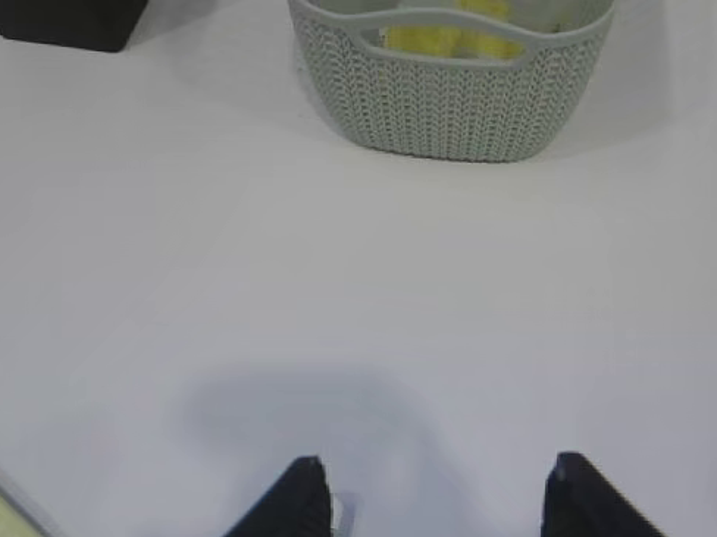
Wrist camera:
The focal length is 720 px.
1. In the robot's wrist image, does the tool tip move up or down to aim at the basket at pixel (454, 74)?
Move up in the image.
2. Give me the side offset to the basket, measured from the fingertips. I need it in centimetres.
That's 1.4 cm right.
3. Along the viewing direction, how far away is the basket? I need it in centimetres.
The camera is 31.7 cm from the basket.
